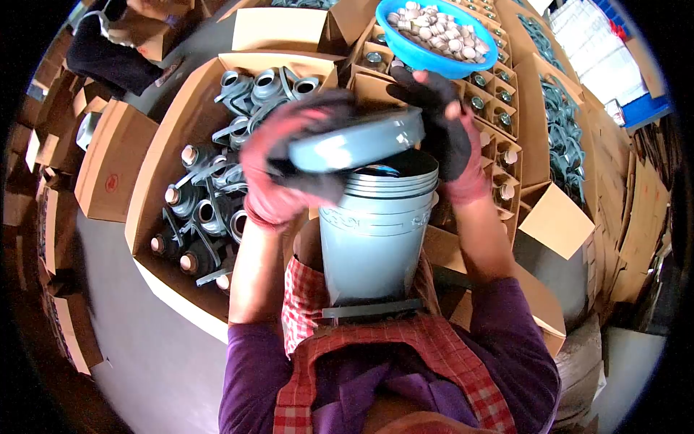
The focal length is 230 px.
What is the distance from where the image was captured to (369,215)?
7.75 inches

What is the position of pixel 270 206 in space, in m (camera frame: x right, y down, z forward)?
(-0.063, -0.011, 0.189)

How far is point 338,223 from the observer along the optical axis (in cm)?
21.0

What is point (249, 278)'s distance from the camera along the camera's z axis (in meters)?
0.245

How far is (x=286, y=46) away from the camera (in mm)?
615

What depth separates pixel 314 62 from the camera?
49.9cm

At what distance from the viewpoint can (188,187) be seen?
53.9cm

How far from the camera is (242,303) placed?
0.253 m

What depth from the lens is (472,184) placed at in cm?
23.2

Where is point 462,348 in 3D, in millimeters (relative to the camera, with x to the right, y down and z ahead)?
(133, 146, 195)

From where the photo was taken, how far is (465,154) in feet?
0.656

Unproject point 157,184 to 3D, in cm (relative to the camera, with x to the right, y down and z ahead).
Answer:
(-54.1, -10.1, 48.2)
